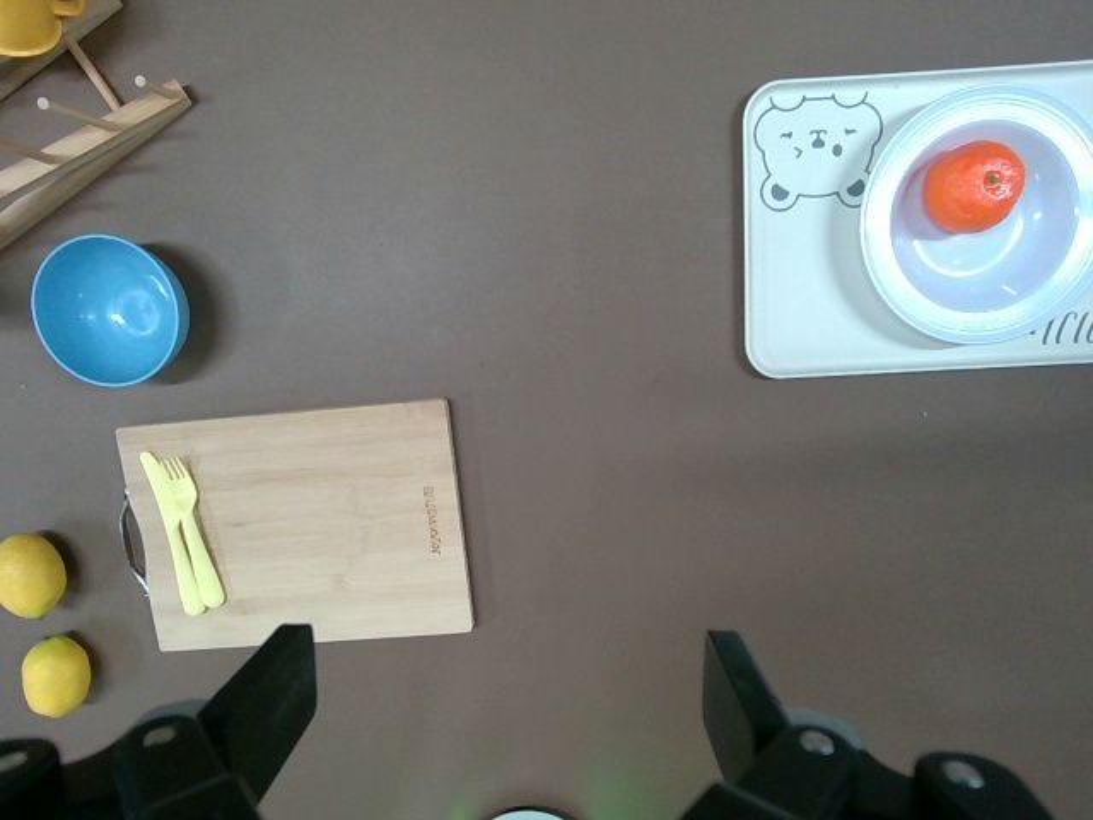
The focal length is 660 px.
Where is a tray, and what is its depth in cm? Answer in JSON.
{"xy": [817, 320], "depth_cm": 62.4}
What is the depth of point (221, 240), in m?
0.627
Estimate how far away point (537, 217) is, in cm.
61.7
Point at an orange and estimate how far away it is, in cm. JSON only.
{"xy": [974, 187], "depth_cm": 55.4}
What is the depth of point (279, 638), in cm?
14.2
